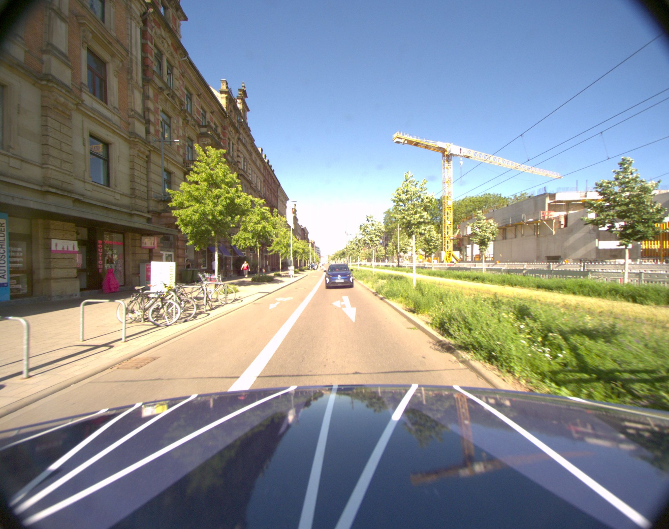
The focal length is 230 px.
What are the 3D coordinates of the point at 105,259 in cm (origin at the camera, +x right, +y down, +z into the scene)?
(-1192, -41, 1217)

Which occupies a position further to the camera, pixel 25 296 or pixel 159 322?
pixel 25 296

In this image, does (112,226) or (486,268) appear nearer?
(112,226)

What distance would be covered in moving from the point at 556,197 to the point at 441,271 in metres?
21.9

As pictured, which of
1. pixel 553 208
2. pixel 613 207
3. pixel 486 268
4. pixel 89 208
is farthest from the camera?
pixel 553 208

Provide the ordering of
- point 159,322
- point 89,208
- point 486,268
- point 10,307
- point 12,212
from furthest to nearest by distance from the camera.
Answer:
point 486,268, point 89,208, point 10,307, point 12,212, point 159,322

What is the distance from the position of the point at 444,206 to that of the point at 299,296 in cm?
7368

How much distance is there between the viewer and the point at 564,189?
1295 inches

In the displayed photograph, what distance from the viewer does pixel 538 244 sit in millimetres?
33661

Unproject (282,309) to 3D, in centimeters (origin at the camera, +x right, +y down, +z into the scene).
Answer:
(-208, 164, 914)

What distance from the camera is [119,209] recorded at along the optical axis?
1195 cm

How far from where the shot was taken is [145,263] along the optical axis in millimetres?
13576

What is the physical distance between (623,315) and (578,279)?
9265 mm

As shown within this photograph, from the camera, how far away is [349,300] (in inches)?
414

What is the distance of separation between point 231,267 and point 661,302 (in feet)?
97.6

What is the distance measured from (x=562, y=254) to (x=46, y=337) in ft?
142

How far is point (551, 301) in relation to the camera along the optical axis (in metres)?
9.66

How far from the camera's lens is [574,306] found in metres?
8.87

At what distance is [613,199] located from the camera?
11417 mm

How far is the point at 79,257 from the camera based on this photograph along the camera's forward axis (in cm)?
1063

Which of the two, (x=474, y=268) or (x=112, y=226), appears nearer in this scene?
(x=112, y=226)

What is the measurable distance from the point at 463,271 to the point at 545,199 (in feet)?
62.5

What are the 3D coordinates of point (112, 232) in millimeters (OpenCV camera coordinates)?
(-11352, -1733, 11924)
